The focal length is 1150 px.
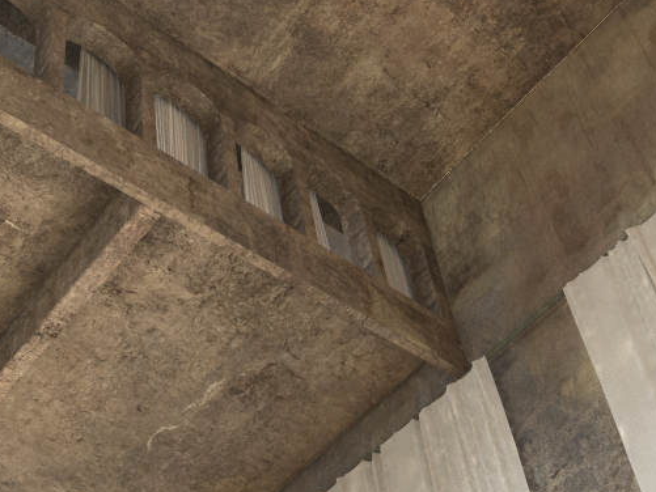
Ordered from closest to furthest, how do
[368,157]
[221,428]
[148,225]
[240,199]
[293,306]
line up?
1. [148,225]
2. [240,199]
3. [293,306]
4. [221,428]
5. [368,157]

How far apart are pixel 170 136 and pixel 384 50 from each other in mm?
2436

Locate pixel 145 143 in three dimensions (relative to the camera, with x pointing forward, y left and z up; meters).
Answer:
(9.71, 1.49, 0.82)

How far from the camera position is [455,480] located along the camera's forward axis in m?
10.1

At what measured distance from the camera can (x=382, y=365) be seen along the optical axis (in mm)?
11526

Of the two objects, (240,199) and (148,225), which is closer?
(148,225)

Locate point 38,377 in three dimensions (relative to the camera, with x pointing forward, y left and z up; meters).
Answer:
(11.06, 2.77, -1.26)

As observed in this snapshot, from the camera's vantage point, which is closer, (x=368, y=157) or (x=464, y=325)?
(x=464, y=325)

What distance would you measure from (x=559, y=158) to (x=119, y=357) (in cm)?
468

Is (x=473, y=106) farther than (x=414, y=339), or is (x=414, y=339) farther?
(x=473, y=106)

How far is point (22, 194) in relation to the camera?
32.0ft

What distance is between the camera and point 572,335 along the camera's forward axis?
10.1 metres

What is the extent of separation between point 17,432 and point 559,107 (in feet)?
20.8

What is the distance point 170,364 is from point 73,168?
2.38 meters

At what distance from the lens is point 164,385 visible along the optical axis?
37.2ft

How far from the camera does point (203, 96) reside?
36.4 feet

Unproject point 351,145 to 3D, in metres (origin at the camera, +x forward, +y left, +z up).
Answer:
(12.52, -0.25, 1.04)

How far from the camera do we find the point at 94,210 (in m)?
9.94

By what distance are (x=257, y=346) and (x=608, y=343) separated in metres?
3.45

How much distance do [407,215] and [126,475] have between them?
4.11 m

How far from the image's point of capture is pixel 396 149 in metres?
12.6

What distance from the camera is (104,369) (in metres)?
11.1

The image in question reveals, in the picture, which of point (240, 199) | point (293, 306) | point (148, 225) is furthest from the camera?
point (293, 306)
